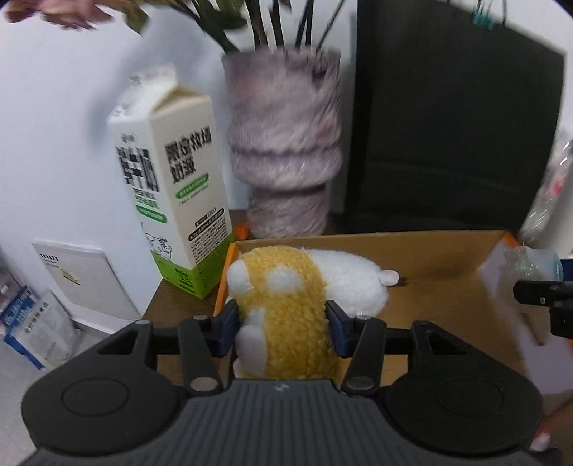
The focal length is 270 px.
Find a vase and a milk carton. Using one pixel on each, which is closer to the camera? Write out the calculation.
Vase: at (285, 143), depth ≈ 24.3 cm
Milk carton: at (172, 186), depth ≈ 20.2 cm
Depths: 20.2 < 24.3
Closer to the camera: milk carton
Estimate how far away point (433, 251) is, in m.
0.266
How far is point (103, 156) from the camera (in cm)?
41.4
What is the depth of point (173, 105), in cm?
17.5
